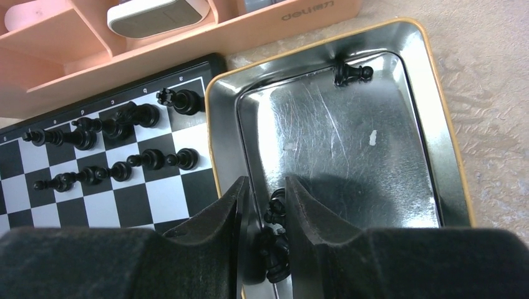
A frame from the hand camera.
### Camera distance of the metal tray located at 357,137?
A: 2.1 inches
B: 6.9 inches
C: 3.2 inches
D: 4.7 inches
B

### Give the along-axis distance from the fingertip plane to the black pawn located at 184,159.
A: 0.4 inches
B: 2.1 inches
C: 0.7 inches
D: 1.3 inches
D

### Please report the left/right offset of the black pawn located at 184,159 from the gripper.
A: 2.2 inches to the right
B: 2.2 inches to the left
B

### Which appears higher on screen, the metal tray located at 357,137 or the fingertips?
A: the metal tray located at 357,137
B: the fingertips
A

